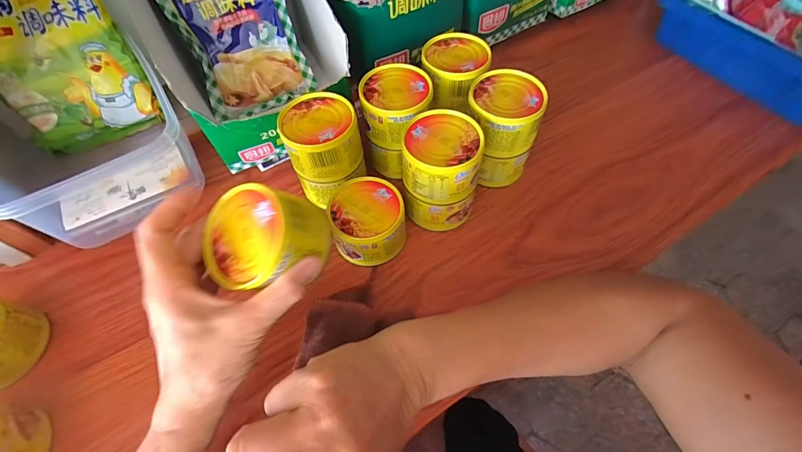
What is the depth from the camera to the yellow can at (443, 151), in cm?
33.2
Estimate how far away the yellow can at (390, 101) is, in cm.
37.0
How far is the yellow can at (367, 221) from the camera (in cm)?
35.3
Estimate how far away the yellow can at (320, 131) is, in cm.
35.1
